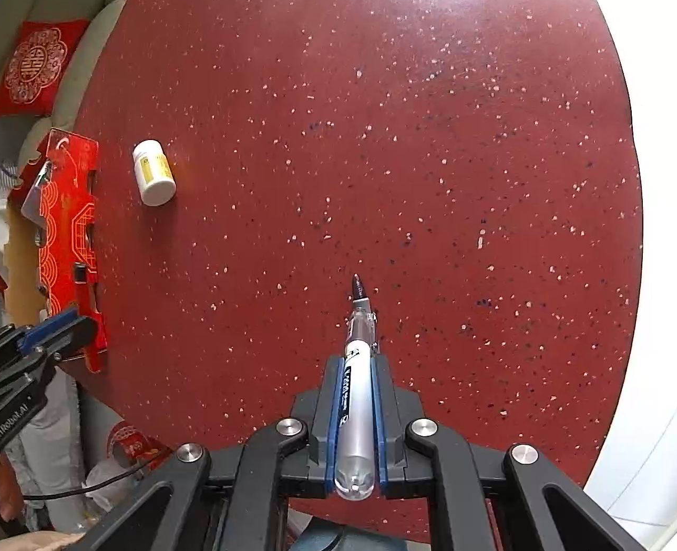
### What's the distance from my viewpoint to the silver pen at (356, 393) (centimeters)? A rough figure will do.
The silver pen at (356, 393) sits 10 centimeters from the camera.

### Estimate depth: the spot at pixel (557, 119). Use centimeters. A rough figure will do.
The spot at pixel (557, 119) lies at roughly 17 centimeters from the camera.

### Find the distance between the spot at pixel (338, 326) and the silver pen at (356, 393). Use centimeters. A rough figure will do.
Measured in 3D, the distance from the spot at pixel (338, 326) to the silver pen at (356, 393) is 13 centimeters.

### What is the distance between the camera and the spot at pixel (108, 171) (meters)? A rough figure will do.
The distance between the lens and the spot at pixel (108, 171) is 0.32 meters.

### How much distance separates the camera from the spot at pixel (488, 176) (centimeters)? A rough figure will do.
In camera coordinates, the spot at pixel (488, 176) has a depth of 19 centimeters.

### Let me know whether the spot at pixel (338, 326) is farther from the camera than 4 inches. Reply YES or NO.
YES

